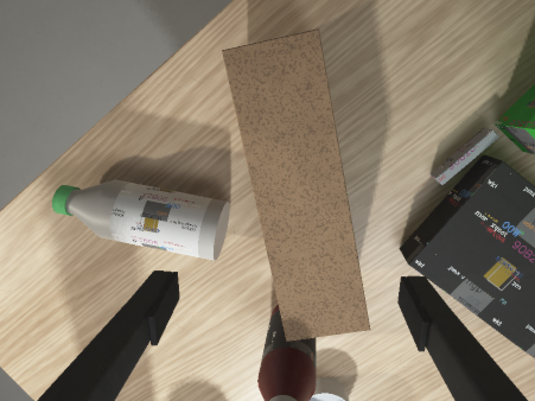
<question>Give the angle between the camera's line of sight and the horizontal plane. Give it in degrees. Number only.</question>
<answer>74</answer>
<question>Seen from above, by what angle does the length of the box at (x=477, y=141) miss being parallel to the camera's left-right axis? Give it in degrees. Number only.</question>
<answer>45</answer>
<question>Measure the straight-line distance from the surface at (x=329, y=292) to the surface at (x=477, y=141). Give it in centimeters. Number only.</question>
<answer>20.3</answer>
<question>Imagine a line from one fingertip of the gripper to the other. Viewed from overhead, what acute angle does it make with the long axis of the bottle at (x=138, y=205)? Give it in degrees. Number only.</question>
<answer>9</answer>
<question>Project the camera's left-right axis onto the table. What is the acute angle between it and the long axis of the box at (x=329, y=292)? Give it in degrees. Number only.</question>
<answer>78</answer>
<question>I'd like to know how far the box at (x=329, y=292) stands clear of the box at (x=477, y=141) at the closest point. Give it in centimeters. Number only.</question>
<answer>9.0</answer>
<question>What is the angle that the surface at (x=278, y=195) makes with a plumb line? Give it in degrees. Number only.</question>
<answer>90</answer>
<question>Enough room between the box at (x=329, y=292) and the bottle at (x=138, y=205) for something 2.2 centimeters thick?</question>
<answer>yes</answer>
